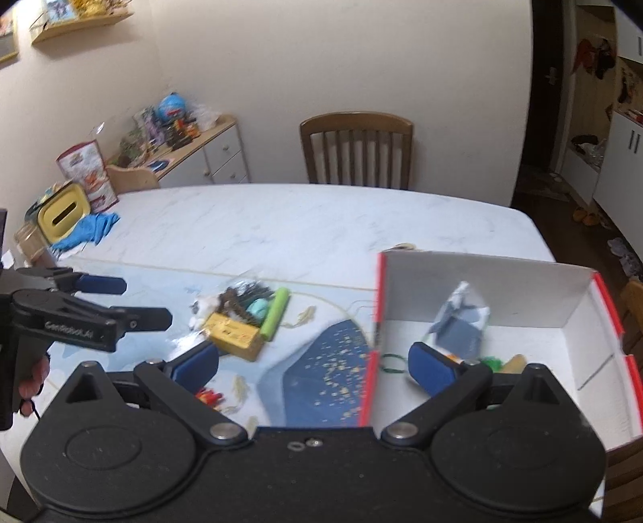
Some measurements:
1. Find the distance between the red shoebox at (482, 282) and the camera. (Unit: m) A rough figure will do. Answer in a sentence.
From where the picture was taken, the red shoebox at (482, 282) is about 0.30 m away.
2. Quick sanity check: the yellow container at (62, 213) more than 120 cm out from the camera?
No
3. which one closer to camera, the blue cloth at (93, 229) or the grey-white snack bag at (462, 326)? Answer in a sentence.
For the blue cloth at (93, 229) versus the grey-white snack bag at (462, 326), closer to the camera is the grey-white snack bag.
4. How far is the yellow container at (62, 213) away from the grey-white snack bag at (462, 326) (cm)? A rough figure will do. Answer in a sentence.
A straight line from the yellow container at (62, 213) to the grey-white snack bag at (462, 326) would be 96 cm long.
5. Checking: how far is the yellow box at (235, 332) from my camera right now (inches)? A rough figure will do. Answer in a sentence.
Along the camera's viewing axis, the yellow box at (235, 332) is 13 in out.
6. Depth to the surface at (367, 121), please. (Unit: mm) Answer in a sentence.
The camera sees the surface at (367, 121) at a depth of 1047 mm.
